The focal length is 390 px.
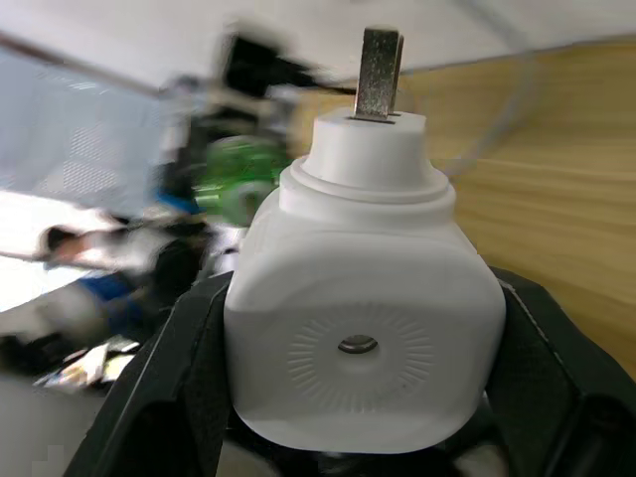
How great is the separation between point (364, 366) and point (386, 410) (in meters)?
0.014

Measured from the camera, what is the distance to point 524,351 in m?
0.071

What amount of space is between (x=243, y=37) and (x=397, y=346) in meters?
0.245

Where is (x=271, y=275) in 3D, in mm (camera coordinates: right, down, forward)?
(-9, 7, 69)

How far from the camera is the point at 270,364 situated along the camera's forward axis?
7.8 centimetres

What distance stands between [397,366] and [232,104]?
0.230m

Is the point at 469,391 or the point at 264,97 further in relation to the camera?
the point at 264,97

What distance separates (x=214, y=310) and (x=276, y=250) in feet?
0.061

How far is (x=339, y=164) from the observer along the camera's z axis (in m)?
0.073

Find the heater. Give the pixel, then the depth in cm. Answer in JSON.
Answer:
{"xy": [363, 329], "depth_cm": 7.6}

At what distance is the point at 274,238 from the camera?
2.89 inches

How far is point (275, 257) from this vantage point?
6.9 cm

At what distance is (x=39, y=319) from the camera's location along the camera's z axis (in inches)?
12.36

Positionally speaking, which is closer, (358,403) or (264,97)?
(358,403)

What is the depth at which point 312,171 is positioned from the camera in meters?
0.078

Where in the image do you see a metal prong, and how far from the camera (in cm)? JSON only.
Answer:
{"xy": [378, 60], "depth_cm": 7.5}

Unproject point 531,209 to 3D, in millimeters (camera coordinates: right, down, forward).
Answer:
(174, -24, 318)

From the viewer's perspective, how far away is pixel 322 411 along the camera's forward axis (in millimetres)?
86

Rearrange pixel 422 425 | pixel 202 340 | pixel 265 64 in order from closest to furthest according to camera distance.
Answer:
pixel 202 340
pixel 422 425
pixel 265 64
